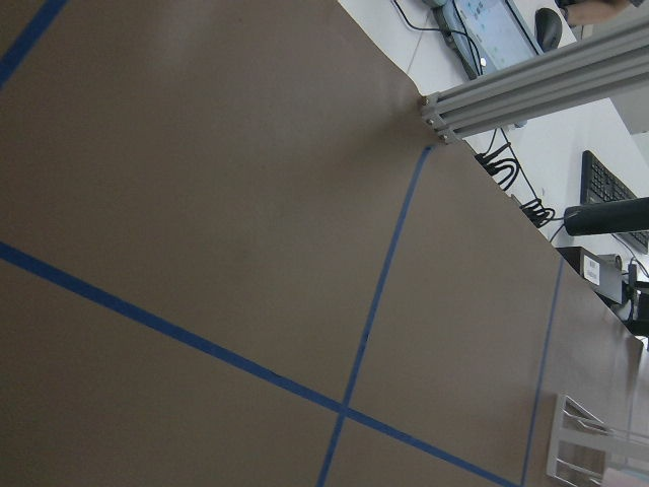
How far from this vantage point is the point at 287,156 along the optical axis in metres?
0.475

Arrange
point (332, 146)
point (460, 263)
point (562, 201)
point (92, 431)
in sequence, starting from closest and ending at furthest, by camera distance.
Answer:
point (92, 431), point (332, 146), point (460, 263), point (562, 201)

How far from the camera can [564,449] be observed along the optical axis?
2.630ft

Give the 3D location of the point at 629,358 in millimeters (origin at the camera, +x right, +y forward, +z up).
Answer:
(662, 1023, -245)

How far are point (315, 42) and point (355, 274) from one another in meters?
0.256

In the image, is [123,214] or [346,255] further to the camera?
[346,255]

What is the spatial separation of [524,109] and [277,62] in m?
0.287

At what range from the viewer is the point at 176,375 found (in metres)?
0.388

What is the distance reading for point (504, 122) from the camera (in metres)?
0.571

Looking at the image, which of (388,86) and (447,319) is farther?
(447,319)

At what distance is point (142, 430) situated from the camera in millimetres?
368

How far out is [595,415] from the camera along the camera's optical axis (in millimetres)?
892

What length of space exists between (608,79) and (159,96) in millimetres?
430

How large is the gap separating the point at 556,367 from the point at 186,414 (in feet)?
2.168

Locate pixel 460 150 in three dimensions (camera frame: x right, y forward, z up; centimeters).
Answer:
(19.3, 66.9, 13.6)

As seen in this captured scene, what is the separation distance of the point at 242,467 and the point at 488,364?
40.2 cm

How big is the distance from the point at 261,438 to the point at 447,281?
32.4 centimetres

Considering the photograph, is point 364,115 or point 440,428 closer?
point 364,115

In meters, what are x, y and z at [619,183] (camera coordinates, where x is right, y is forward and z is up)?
(0.819, 1.310, 0.176)

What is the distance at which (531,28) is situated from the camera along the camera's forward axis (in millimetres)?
1058

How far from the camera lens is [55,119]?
343 mm

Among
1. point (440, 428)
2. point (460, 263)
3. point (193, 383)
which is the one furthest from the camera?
point (460, 263)

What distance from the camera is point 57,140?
0.343 m
